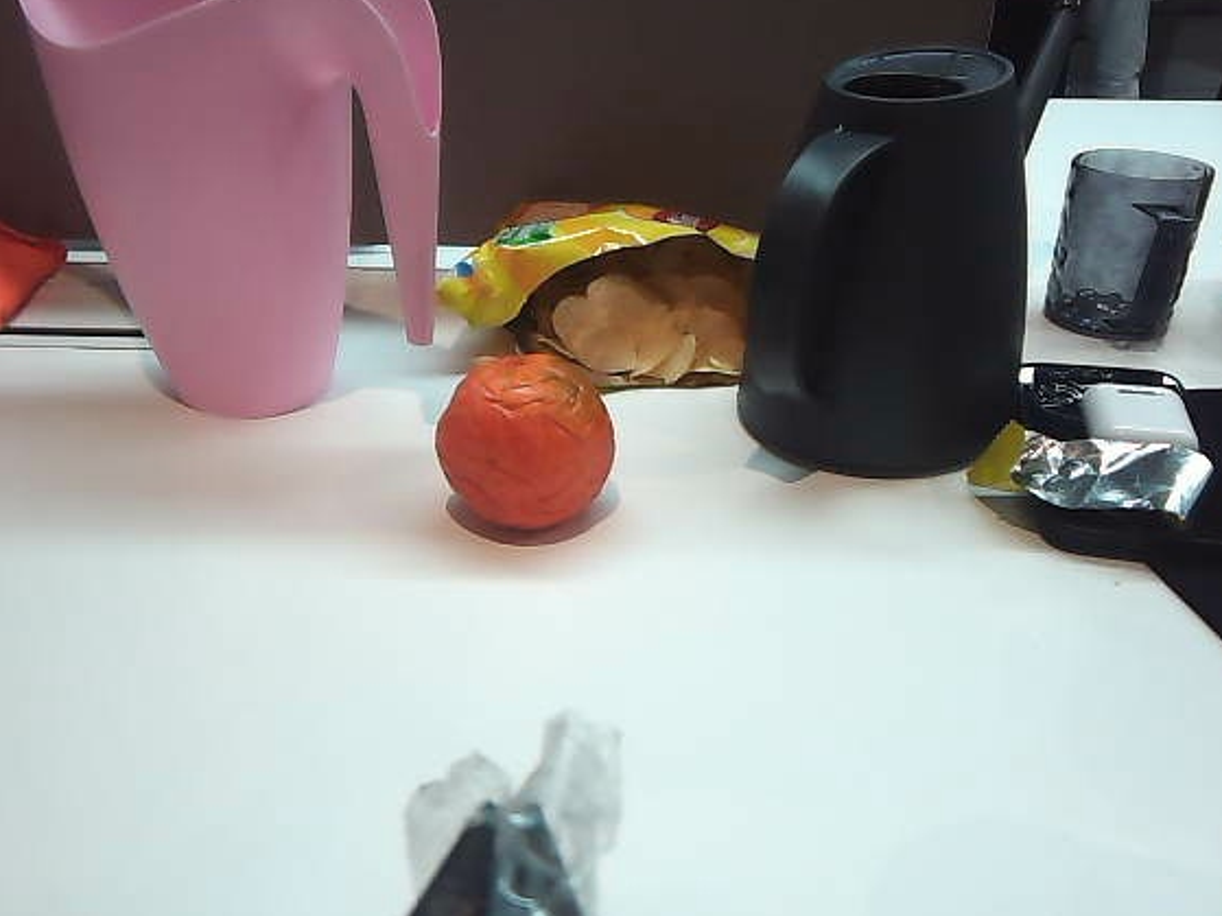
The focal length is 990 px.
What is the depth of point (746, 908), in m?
0.263
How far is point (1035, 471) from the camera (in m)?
0.413
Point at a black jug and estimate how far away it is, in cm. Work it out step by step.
Location: (888, 285)
Endpoints: (868, 476), (918, 48)
Span in the image = sqrt((918 - 868)^2 + (476 - 48)^2) = 431 px
Real span ≈ 19.8 cm
Depth = focal length * real span / span in the image = 990 * 19.8 / 431 = 45.5 cm
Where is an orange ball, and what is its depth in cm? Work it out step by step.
Location: (525, 433)
Endpoints: (436, 441), (613, 441)
Span in the image = 613 - 436 = 177 px
Real span ≈ 7.2 cm
Depth = focal length * real span / span in the image = 990 * 7.2 / 177 = 40.3 cm
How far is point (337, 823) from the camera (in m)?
0.288
